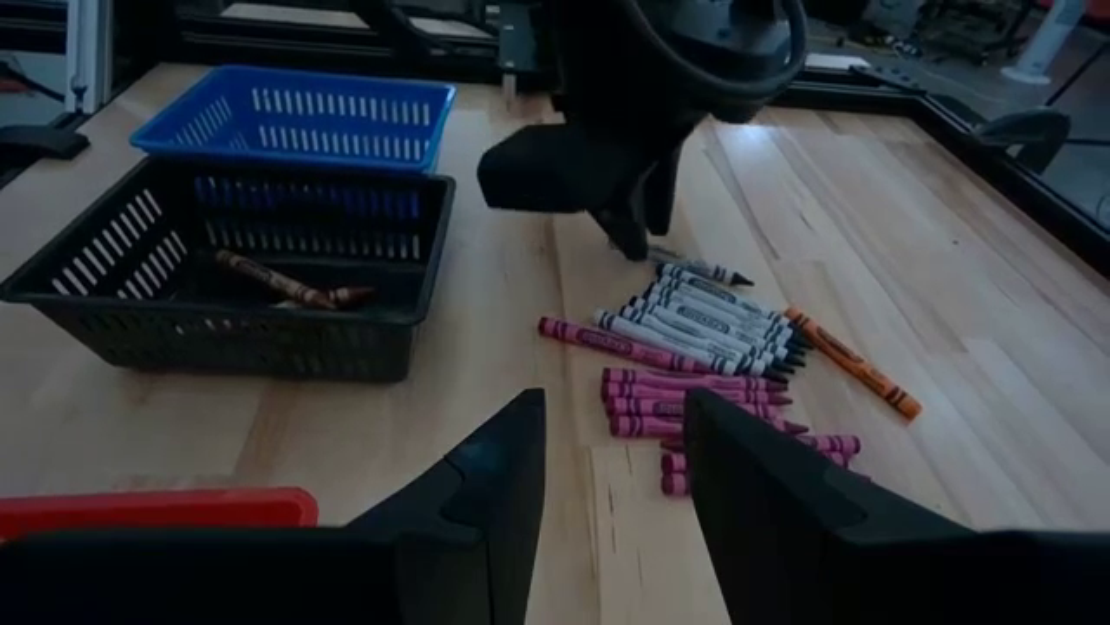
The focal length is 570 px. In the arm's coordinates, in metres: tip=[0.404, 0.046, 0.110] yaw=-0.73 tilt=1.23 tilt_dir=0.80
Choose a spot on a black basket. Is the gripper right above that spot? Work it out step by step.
Black basket: pixel (344, 228)
Where the gripper would land: below the image
Gap right in the image ≈ -0.118 m
Gap up in the image ≈ 0.189 m
Image right, in the arm's axes = (cos(yaw), sin(yaw)) = (cos(-0.73), sin(-0.73)) = (0.745, -0.667)
Image up, in the arm's axes = (-sin(yaw), cos(yaw)) = (0.667, 0.745)
Move = gap right × image right + gap up × image up = -0.118 × (0.745, -0.667) + 0.189 × (0.667, 0.745) = (0.038, 0.220) m
Goal = tip + move = (0.404, 0.046) + (0.038, 0.220) = (0.442, 0.266) m
Distance to move = √(0.038² + 0.220²) = 0.223 m
Lined up (within 0.02 m)? 0.223 ≥ 0.02, so no
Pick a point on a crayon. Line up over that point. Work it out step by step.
Crayon: pixel (850, 361)
Where the gripper would land: below the image
Gap right in the image ≈ 0.154 m
Gap up in the image ≈ 0.137 m
Image right, in the arm's axes = (cos(yaw), sin(yaw)) = (cos(-0.73), sin(-0.73)) = (0.745, -0.667)
Image up, in the arm's axes = (-sin(yaw), cos(yaw)) = (0.667, 0.745)
Move = gap right × image right + gap up × image up = 0.154 × (0.745, -0.667) + 0.137 × (0.667, 0.745) = (0.206, -0.001) m
Goal = tip + move = (0.404, 0.046) + (0.206, -0.001) = (0.610, 0.045) m
Distance to move = √(0.206² + (-0.001)²) = 0.206 m
Already lined up (within 0.02 m)? 0.206 ≥ 0.02, so no
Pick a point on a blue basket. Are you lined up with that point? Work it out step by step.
Blue basket: pixel (280, 115)
Where the gripper would land: below the image
Gap right in the image ≈ -0.191 m
Gap up in the image ≈ 0.299 m
Image right, in the arm's axes = (cos(yaw), sin(yaw)) = (cos(-0.73), sin(-0.73)) = (0.745, -0.667)
Image up, in the arm's axes = (-sin(yaw), cos(yaw)) = (0.667, 0.745)
Move = gap right × image right + gap up × image up = -0.191 × (0.745, -0.667) + 0.299 × (0.667, 0.745) = (0.057, 0.350) m
Goal = tip + move = (0.404, 0.046) + (0.057, 0.350) = (0.461, 0.396) m
Distance to move = √(0.057² + 0.350²) = 0.355 m
Lined up (within 0.02 m)? 0.355 ≥ 0.02, so no
